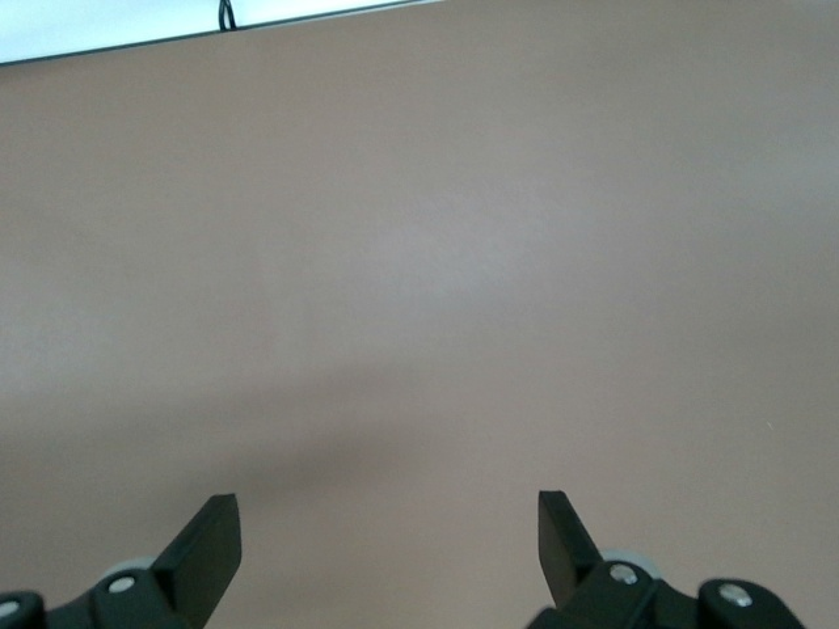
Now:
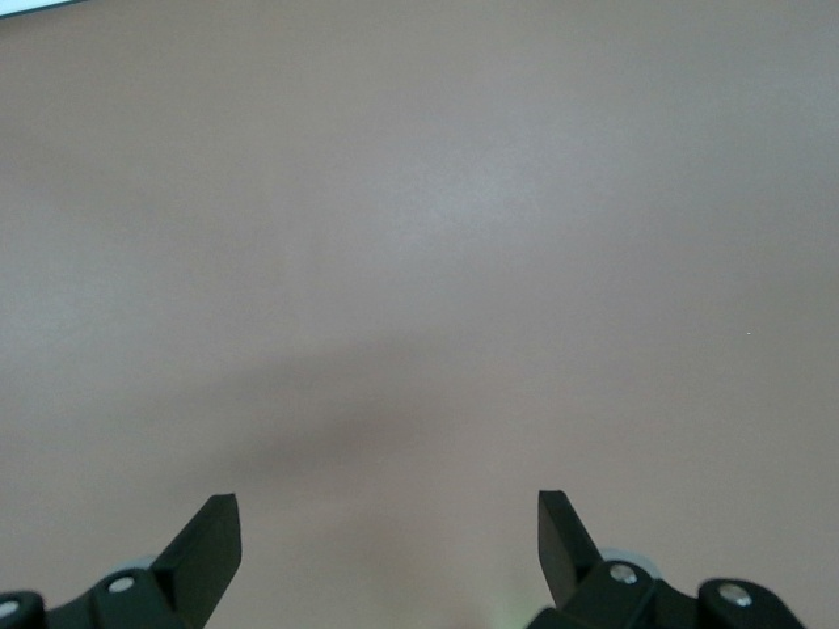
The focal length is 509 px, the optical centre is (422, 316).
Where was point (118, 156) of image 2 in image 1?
[99, 215]
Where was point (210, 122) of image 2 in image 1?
[202, 183]
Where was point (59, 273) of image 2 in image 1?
[21, 339]
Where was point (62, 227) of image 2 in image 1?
[29, 289]
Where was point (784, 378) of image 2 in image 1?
[811, 474]
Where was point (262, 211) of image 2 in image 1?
[254, 280]
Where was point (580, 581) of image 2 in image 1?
on the gripper
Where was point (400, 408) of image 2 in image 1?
[396, 500]
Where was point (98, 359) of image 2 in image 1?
[58, 438]
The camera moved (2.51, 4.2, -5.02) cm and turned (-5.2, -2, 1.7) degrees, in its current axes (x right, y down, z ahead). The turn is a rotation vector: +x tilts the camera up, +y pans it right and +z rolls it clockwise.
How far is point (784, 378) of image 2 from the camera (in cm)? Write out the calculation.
Same point in image 1: (811, 474)
Lens distortion: small
Without the rotation = (811, 474) rotated by (5.2, 2, -1.7) degrees = (834, 416)
Shift in x = 834 - 784 = 50 px
Pixels from centre = 834 - 422 = 412 px
Depth = (focal length * move right - pixels from centre * move ahead) / shift = (509 * 2.51 - 412 * (-5.02)) / 50 = (1277.59 - (-2068.24)) / 50 = 3345.83 / 50 = 66.9 cm
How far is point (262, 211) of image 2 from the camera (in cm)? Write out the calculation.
Same point in image 1: (254, 280)
Lens distortion: small
Without the rotation = (254, 280) rotated by (5.2, 2, -1.7) degrees = (270, 239)
Shift in y = 239 - 211 = 28 px
Pixels from centre = 239 - 316 = -77 px
Depth = (focal length * move down - pixels from centre * move ahead) / shift = (509 * 4.2 - (-77) * (-5.02)) / 28 = (2137.8 - 386.54) / 28 = 1751.26 / 28 = 62.5 cm
